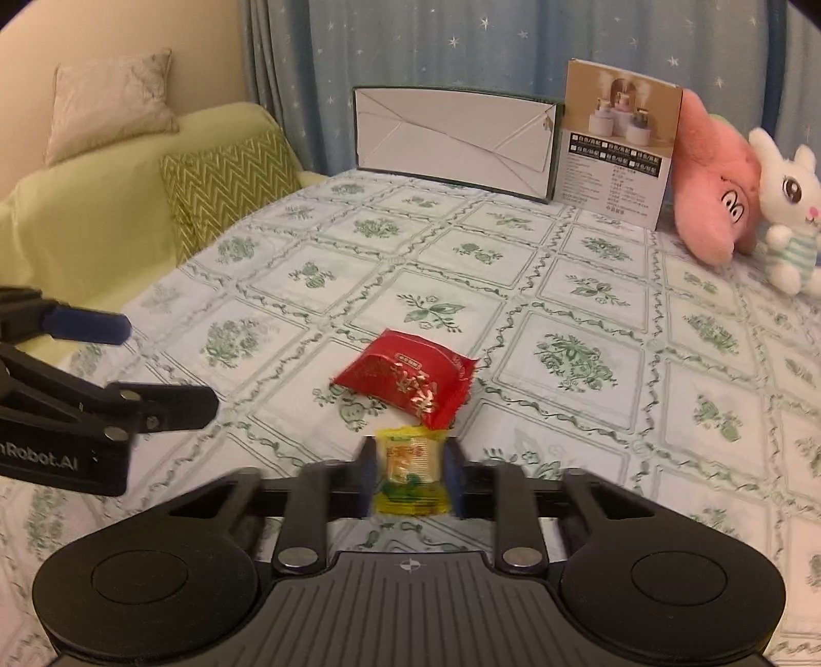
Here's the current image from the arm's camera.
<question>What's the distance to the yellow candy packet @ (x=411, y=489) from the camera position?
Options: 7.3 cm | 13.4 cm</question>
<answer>13.4 cm</answer>
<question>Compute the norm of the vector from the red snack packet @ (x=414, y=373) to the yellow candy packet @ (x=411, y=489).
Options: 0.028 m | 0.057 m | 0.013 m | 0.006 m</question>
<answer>0.057 m</answer>
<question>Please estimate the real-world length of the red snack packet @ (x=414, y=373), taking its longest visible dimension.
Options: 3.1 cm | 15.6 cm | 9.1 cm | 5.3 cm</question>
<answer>5.3 cm</answer>
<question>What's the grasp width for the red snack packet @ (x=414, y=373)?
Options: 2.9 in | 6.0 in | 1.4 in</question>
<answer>1.4 in</answer>
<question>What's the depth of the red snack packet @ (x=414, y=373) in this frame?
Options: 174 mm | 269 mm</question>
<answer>174 mm</answer>
